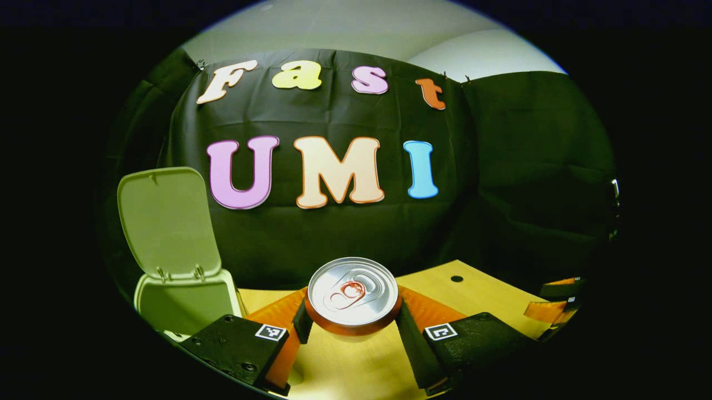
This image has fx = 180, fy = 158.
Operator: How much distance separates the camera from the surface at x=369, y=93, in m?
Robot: 0.636 metres
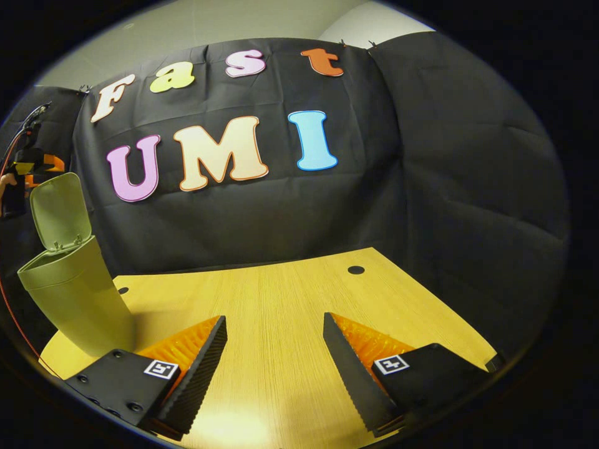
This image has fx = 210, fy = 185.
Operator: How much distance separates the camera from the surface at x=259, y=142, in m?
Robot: 0.695 metres
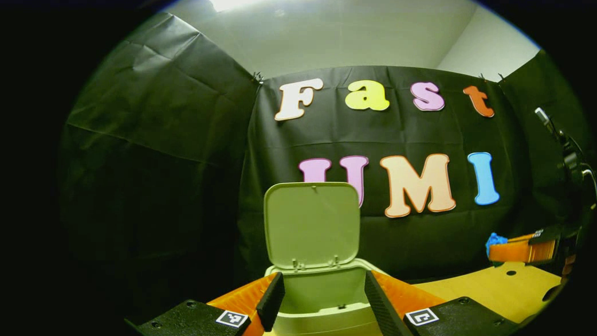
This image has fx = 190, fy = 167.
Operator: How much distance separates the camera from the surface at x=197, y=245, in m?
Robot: 0.589 metres
